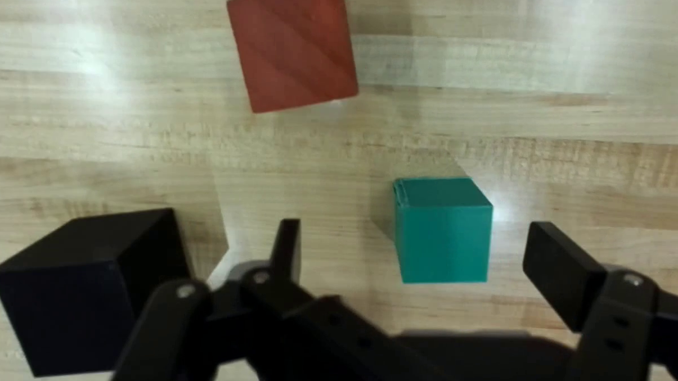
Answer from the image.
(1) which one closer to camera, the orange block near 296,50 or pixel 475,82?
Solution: That's the orange block near 296,50.
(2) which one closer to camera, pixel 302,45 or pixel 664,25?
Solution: That's pixel 302,45.
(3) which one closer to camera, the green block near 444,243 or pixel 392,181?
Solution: That's the green block near 444,243.
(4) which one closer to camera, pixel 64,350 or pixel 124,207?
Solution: That's pixel 64,350.
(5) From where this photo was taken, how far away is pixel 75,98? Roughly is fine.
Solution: I'd estimate 0.24 meters.
